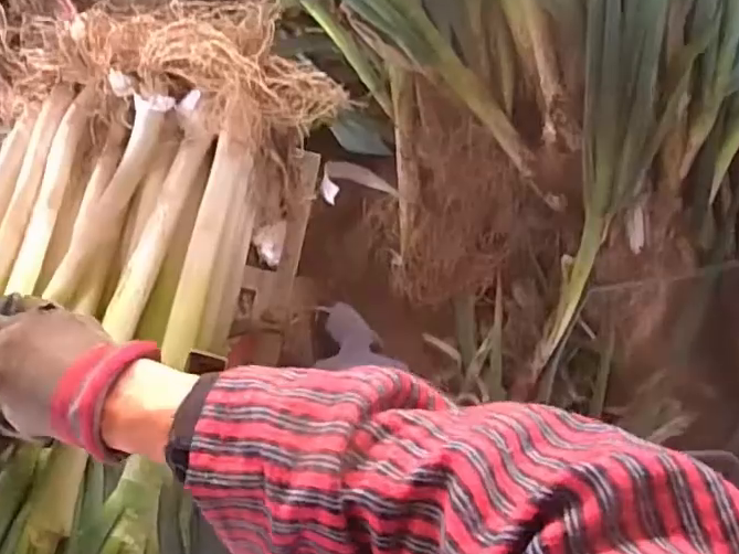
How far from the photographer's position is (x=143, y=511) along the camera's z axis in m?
0.422

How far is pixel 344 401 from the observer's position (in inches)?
11.95

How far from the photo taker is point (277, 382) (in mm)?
327

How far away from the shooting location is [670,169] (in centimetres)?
79.1

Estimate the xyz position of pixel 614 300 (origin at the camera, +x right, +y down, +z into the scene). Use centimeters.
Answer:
(31.5, 1.9, 82.5)

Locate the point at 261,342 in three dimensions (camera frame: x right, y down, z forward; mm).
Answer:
(-104, 63, 651)

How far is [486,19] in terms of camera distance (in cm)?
84.4

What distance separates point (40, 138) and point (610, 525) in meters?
0.540

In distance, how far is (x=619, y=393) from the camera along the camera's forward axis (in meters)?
0.855

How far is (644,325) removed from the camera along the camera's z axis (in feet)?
2.741

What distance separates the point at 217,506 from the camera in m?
0.313

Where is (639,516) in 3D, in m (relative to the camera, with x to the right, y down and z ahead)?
(0.110, 0.084, 0.237)

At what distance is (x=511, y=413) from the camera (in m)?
0.300

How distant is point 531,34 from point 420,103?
0.173m
